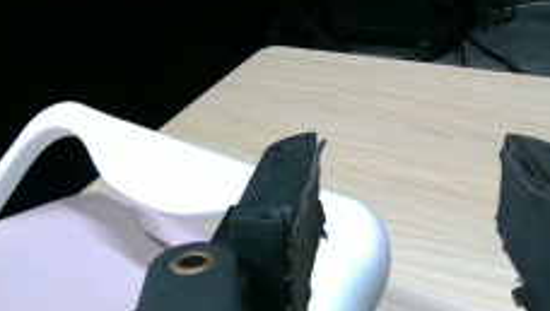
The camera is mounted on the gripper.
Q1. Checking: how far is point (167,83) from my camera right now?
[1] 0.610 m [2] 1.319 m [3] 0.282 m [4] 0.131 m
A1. [2]

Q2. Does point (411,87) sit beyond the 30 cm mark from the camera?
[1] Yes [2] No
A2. [1]

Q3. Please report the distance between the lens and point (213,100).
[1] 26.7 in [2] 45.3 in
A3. [1]

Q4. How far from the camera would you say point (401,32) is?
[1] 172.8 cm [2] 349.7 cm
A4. [1]

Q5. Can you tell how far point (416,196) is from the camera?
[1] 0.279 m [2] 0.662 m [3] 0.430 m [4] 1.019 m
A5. [3]

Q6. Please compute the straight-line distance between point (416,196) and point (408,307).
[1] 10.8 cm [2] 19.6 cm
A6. [1]

